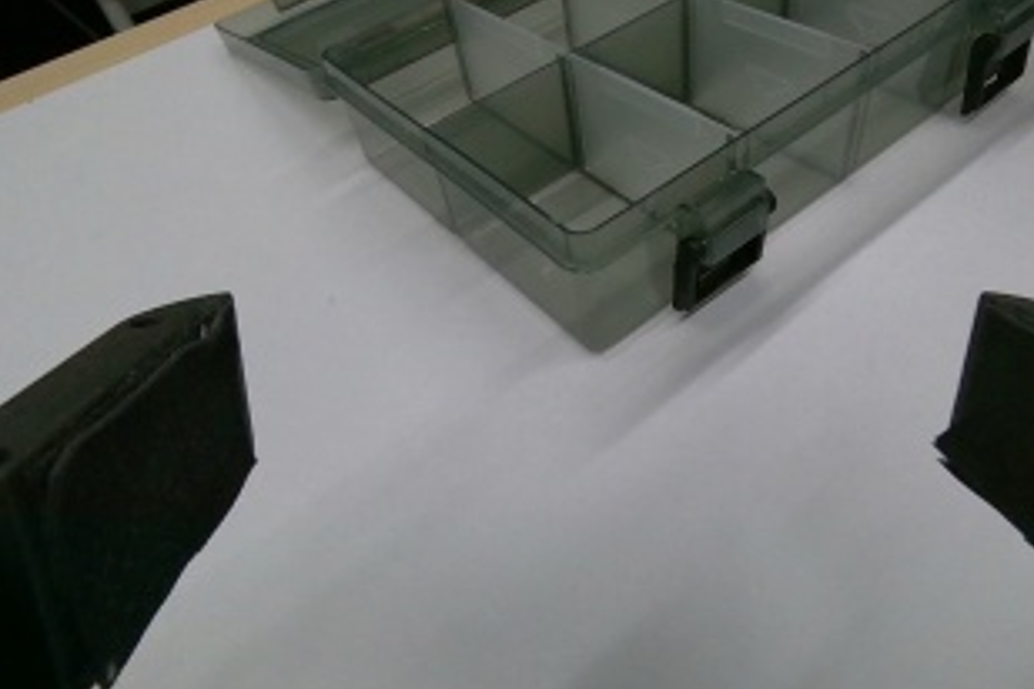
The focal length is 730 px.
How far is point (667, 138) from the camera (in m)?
0.19
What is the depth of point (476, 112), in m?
0.20
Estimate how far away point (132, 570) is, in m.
0.07
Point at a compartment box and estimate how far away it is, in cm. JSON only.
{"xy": [697, 48], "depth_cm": 22.8}
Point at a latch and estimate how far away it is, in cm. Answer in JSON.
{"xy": [727, 222], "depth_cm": 16.7}
